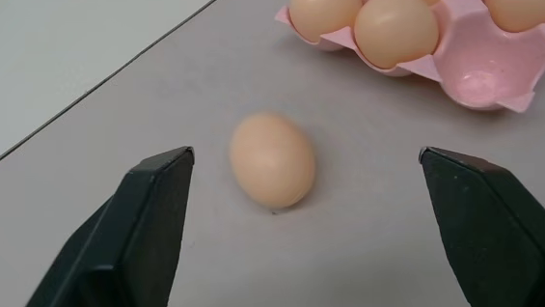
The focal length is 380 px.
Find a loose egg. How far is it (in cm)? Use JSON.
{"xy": [272, 158], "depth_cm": 16.5}
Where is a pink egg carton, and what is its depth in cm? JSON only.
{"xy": [489, 69], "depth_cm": 18.5}
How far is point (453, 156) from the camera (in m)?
0.090
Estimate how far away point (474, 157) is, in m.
0.088
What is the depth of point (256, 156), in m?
0.165
